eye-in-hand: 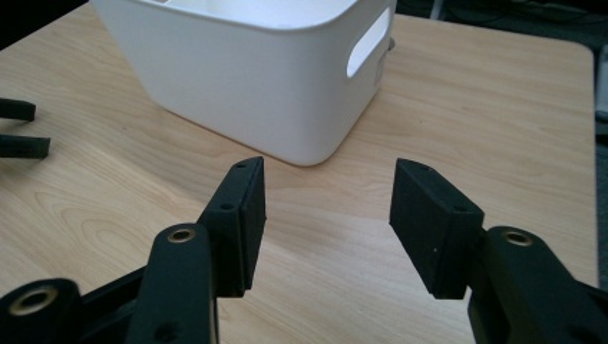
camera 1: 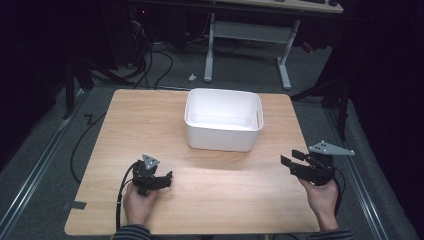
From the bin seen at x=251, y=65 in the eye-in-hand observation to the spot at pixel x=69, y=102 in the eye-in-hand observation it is 32.7 centimetres.
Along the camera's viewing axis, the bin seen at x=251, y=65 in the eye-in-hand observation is 21.6 centimetres out.
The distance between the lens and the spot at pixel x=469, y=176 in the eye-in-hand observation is 28.4 centimetres.
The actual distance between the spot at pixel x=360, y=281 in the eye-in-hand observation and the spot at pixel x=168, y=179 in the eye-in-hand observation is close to 20.7 centimetres.
